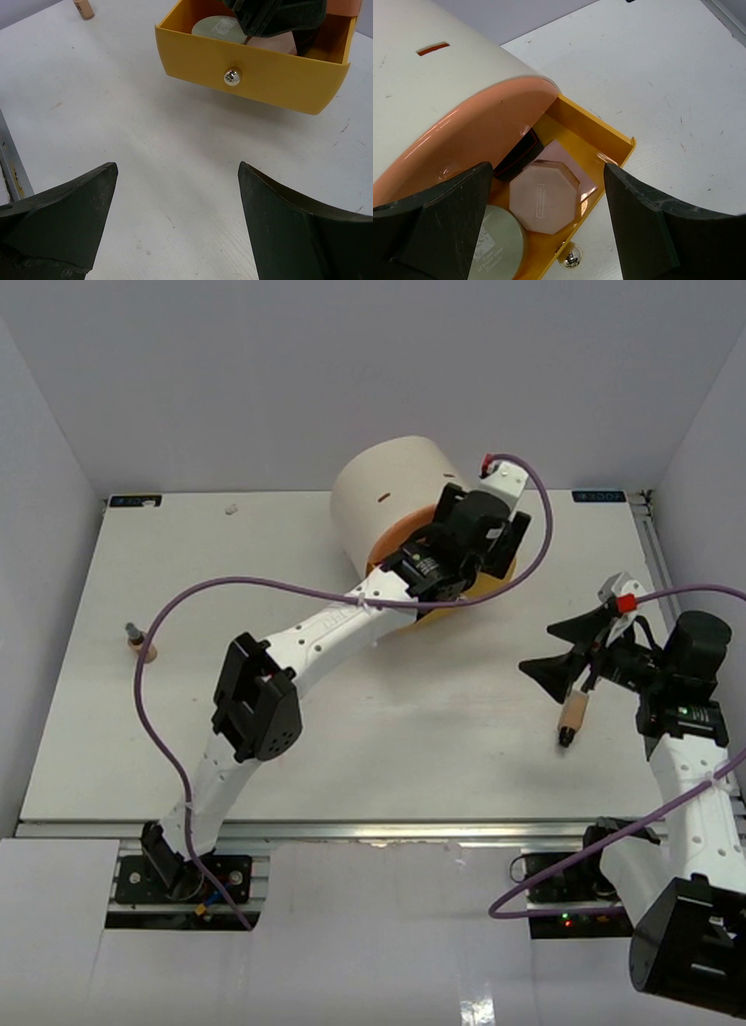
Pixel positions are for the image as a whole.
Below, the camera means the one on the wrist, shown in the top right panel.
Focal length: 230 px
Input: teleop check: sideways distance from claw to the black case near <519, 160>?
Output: Probably 33 millimeters left.
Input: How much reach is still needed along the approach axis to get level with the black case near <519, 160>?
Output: That'd be 58 millimeters.
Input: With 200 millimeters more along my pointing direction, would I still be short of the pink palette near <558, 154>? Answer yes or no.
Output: no
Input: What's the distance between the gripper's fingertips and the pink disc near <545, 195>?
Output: 72 millimeters from the fingertips.
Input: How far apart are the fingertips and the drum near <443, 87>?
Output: Something like 79 millimeters.
